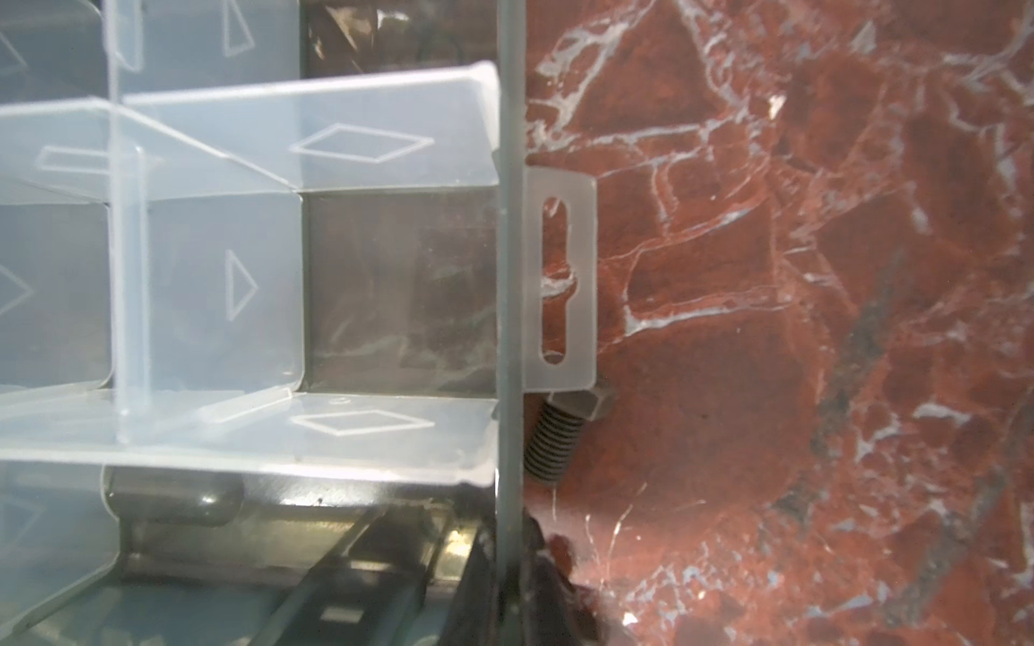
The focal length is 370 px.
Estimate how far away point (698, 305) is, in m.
0.115
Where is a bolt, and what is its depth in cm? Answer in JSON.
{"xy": [551, 436], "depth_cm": 11.6}
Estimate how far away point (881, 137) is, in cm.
10.8
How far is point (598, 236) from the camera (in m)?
0.117
